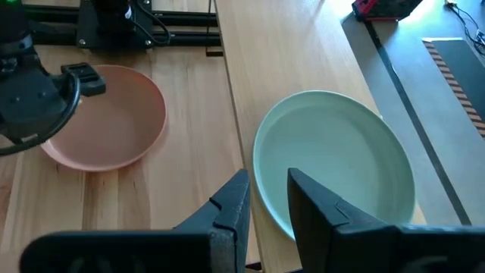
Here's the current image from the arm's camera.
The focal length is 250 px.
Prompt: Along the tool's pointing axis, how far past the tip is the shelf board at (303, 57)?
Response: 10.4in

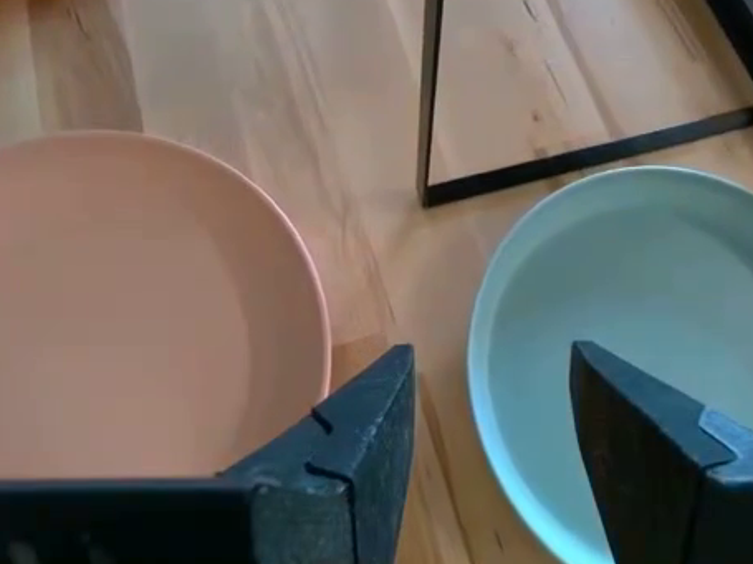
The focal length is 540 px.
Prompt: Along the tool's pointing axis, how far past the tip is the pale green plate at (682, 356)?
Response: 4.7in

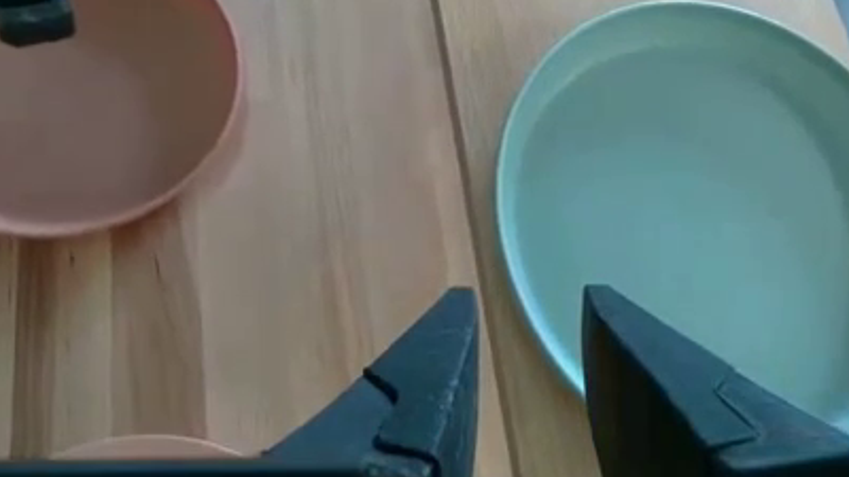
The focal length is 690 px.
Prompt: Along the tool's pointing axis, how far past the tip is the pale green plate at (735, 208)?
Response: 6.4in

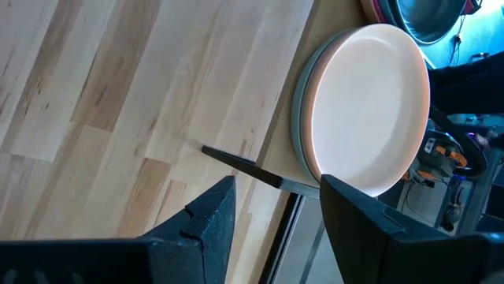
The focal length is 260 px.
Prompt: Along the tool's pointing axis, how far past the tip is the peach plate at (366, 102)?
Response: 7.6in

